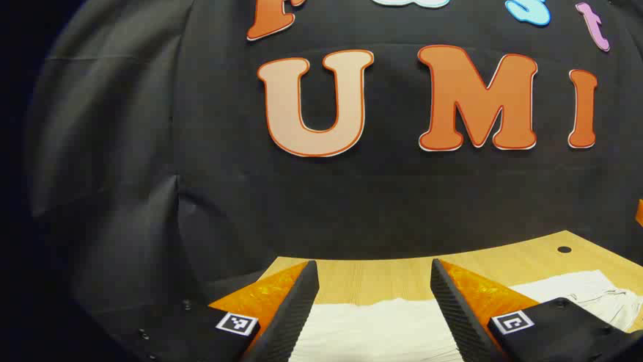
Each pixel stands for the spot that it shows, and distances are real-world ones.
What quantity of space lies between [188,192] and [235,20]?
63.8 centimetres

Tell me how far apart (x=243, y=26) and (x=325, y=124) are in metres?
0.462

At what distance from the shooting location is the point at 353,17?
47.7 centimetres

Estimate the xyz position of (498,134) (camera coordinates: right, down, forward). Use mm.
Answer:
(461, -135, 478)

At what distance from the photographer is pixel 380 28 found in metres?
0.471

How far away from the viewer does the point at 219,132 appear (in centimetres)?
67.2

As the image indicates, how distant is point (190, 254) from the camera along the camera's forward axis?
0.687 m

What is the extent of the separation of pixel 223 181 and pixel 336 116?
0.428 meters

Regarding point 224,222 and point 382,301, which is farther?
point 224,222

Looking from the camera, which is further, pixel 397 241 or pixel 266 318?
pixel 397 241

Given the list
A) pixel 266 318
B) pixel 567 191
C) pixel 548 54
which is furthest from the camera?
pixel 567 191

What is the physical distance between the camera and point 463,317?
75 mm

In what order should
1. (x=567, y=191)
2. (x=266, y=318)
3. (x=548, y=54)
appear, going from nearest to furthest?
(x=266, y=318)
(x=548, y=54)
(x=567, y=191)

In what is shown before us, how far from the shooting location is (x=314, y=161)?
65.7 cm

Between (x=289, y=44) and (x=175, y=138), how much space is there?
0.479m

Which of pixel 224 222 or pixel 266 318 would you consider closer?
pixel 266 318

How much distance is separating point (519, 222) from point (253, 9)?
1.178m

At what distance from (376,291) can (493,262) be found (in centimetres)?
38.5

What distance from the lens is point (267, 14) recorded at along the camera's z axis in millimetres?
530

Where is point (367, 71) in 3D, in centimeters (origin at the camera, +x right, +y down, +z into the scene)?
(10.7, -31.4, 52.6)

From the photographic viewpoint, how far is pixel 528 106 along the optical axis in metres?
0.423

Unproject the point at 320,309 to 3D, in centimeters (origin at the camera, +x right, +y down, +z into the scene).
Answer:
(-2.1, 36.2, 50.7)

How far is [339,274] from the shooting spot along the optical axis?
0.680 metres
